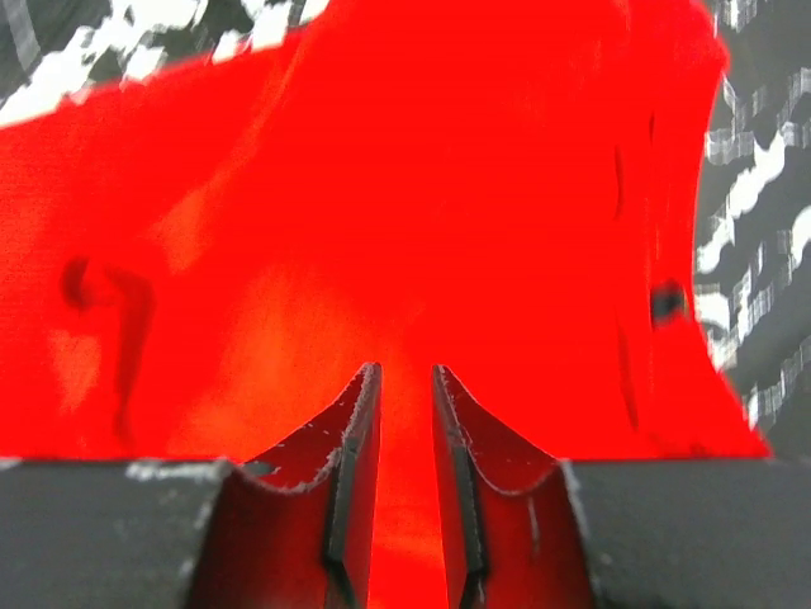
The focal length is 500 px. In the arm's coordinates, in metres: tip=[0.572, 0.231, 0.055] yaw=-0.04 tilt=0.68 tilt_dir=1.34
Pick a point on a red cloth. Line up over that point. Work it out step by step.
Red cloth: pixel (415, 187)
Spot straight below the gripper: (396, 354)
Offset right in the picture ≈ 0.008 m
Offset up in the picture ≈ 0.055 m
Picture right, in the arm's axes = (cos(yaw), sin(yaw)) = (cos(-0.04), sin(-0.04)) = (0.999, -0.040)
Picture up, in the arm's axes = (-sin(yaw), cos(yaw)) = (0.040, 0.999)
Move = offset right × picture right + offset up × picture up = 0.008 × (0.999, -0.040) + 0.055 × (0.040, 0.999) = (0.010, 0.055) m
New position = tip + move = (0.572, 0.231) + (0.010, 0.055) = (0.582, 0.286) m
Length of the move = √(0.010² + 0.055²) = 0.056 m
Lined up before moving (within 0.02 m)? 0.056 ≥ 0.02, so no
